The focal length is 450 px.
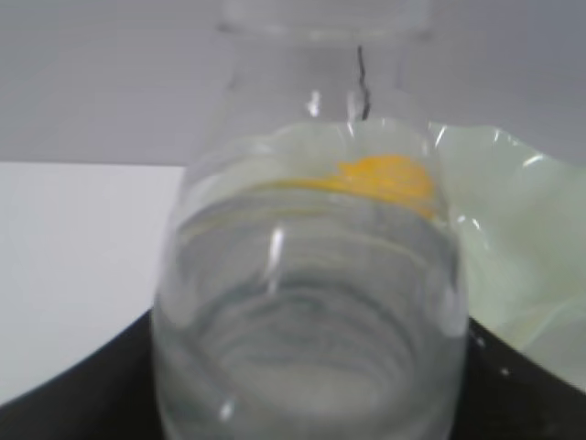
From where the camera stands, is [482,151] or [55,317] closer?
[55,317]

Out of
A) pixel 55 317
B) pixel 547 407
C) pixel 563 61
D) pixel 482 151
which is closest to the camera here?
pixel 547 407

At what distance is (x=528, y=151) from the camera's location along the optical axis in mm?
284

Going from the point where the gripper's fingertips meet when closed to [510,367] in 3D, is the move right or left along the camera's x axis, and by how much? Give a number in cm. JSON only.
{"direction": "right", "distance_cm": 3.6}

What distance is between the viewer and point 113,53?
31.4 cm

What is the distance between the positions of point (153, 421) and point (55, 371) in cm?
12.1

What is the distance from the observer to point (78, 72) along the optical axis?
321mm

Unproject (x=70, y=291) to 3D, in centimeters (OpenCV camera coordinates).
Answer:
(-11.2, 4.4, 22.9)

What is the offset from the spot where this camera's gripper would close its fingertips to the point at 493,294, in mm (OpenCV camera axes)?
(100, 12, 114)

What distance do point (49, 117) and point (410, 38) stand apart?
0.878ft

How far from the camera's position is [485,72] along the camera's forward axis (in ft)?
1.074

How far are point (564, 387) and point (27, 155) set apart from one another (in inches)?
15.02

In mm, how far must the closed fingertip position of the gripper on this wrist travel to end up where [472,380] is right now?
46

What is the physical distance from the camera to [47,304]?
0.221 meters

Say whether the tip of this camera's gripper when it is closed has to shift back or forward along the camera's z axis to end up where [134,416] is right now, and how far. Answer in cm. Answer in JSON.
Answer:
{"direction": "back", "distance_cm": 3.7}

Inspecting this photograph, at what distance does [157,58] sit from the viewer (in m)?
0.316

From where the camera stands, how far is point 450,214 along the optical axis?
292mm

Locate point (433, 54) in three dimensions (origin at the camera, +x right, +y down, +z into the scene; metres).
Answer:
(0.099, -0.105, 0.321)

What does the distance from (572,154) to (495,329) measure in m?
0.215

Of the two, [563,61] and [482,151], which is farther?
[563,61]

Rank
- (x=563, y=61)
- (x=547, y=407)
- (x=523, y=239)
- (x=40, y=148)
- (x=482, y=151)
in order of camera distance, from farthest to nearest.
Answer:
(x=40, y=148) > (x=563, y=61) > (x=482, y=151) > (x=523, y=239) > (x=547, y=407)

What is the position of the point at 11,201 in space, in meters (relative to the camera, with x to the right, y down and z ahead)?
(-0.185, -0.002, 0.298)

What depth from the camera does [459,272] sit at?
25.0 centimetres

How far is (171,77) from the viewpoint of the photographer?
0.323 meters

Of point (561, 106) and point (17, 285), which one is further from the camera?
point (561, 106)

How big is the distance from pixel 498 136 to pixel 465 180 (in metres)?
0.035

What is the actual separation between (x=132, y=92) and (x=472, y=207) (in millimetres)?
250
